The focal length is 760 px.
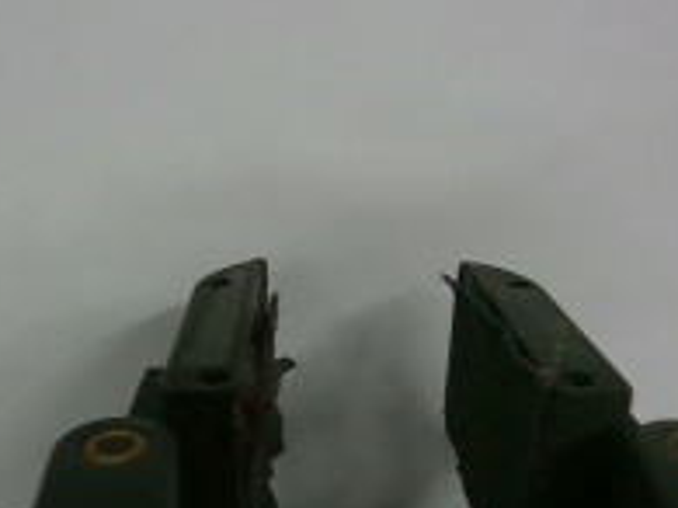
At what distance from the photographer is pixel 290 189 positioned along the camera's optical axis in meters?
0.156

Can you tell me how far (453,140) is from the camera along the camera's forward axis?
0.545 ft

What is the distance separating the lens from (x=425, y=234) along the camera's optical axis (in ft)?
0.517

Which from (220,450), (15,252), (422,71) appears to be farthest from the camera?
(422,71)

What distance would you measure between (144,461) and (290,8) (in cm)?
12.7

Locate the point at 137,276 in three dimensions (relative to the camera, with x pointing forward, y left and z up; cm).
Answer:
(14.4, 3.9, -0.4)

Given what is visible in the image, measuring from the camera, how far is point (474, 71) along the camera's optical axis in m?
0.173

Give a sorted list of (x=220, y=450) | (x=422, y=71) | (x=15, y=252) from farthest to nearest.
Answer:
(x=422, y=71), (x=15, y=252), (x=220, y=450)

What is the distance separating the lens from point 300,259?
151mm

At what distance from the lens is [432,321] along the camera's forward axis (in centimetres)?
15.3

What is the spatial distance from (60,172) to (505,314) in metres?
0.097

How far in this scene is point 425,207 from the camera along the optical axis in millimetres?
160

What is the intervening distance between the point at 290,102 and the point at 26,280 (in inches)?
2.58

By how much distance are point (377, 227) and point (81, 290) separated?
2.36 inches

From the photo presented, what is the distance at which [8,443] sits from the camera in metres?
0.129

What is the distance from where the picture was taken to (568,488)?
0.262ft

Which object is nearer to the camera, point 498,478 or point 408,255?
point 498,478

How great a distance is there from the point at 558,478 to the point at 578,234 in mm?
93

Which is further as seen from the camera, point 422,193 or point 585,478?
point 422,193

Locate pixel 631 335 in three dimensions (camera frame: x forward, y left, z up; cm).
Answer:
(15.8, -6.0, -1.7)

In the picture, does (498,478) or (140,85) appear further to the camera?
(140,85)

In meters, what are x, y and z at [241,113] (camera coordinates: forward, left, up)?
(0.160, 0.021, 0.029)

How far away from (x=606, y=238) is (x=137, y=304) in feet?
0.323
